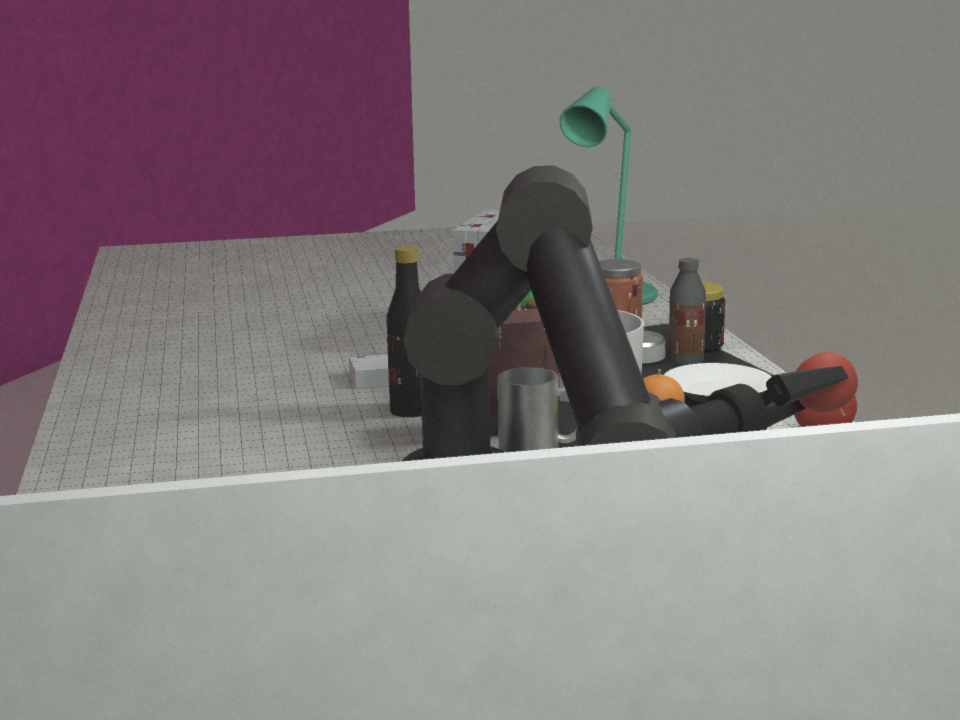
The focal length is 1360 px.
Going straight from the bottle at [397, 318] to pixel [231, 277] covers 3.1 ft.
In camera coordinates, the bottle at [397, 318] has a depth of 6.0 ft.
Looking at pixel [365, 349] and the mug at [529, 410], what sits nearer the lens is the mug at [529, 410].
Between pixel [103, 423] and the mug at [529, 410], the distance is 2.0 ft.
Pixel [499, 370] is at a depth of 5.8 ft.
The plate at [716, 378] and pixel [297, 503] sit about 3.3 ft from each other.
